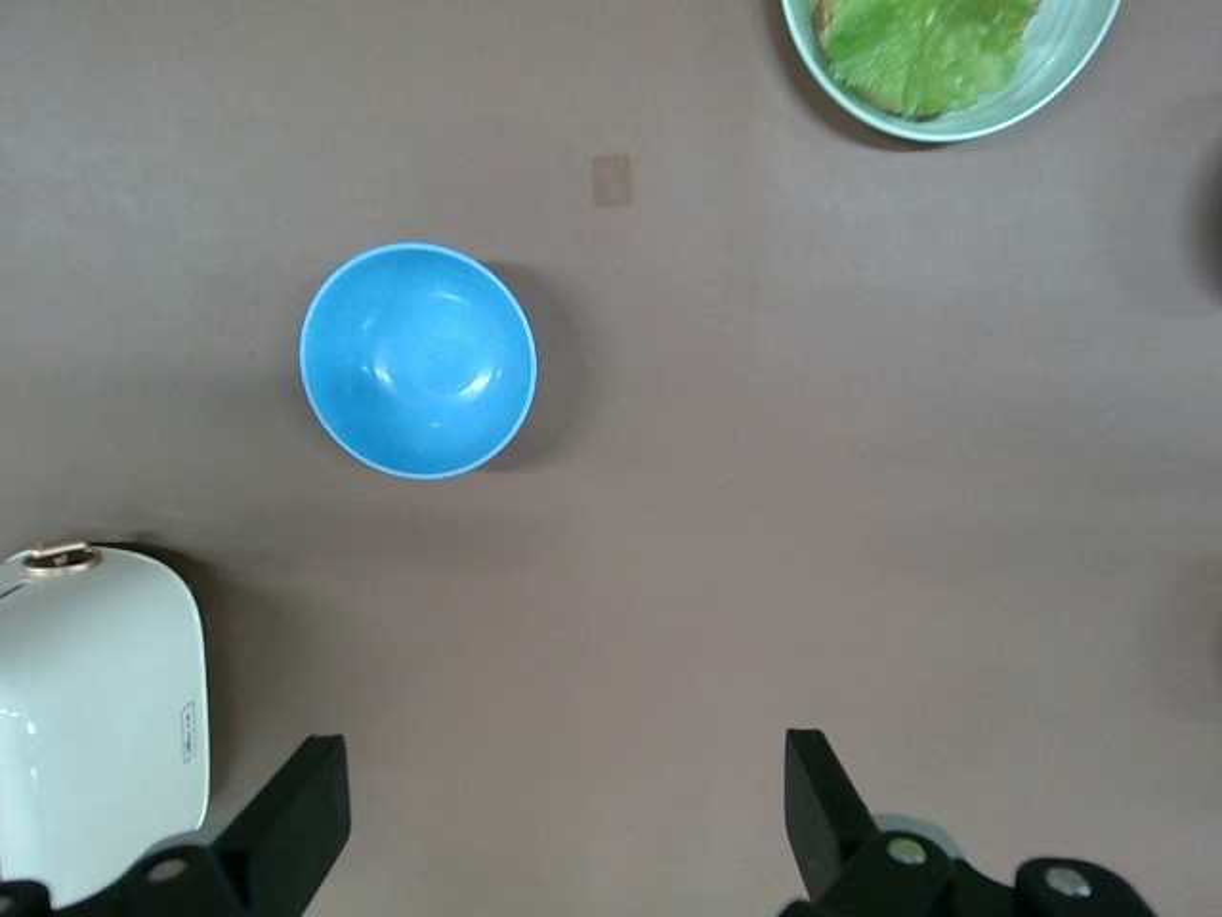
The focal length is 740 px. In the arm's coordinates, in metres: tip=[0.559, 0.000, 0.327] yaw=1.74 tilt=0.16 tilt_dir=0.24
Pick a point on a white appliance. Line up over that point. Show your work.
White appliance: pixel (104, 696)
Going straight down, the gripper lands at: (594, 434)
Gap right in the image ≈ -0.274 m
Gap up in the image ≈ -0.119 m
Image right, in the arm's axes = (cos(yaw), sin(yaw)) = (cos(1.74), sin(1.74)) = (-0.168, 0.986)
Image up, in the arm's axes = (-sin(yaw), cos(yaw)) = (-0.986, -0.168)
Move = gap right × image right + gap up × image up = -0.274 × (-0.168, 0.986) + (-0.119) × (-0.986, -0.168) = (0.163, -0.250) m
New position = tip + move = (0.559, 0.000) + (0.163, -0.250) = (0.722, -0.250) m
Distance to move = √(0.163² + (-0.250)²) = 0.298 m
Already lined up (within 0.02 m)? 0.298 ≥ 0.02, so no
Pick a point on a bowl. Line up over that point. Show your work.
Bowl: pixel (417, 342)
Going straight down, the gripper lands at: (594, 434)
Gap right in the image ≈ -0.110 m
Gap up in the image ≈ 0.063 m
Image right, in the arm's axes = (cos(yaw), sin(yaw)) = (cos(1.74), sin(1.74)) = (-0.168, 0.986)
Image up, in the arm's axes = (-sin(yaw), cos(yaw)) = (-0.986, -0.168)
Move = gap right × image right + gap up × image up = -0.110 × (-0.168, 0.986) + 0.063 × (-0.986, -0.168) = (-0.044, -0.119) m
New position = tip + move = (0.559, 0.000) + (-0.044, -0.119) = (0.515, -0.119) m
Distance to move = √((-0.044)² + (-0.119)²) = 0.127 m
Already lined up (within 0.02 m)? 0.127 ≥ 0.02, so no
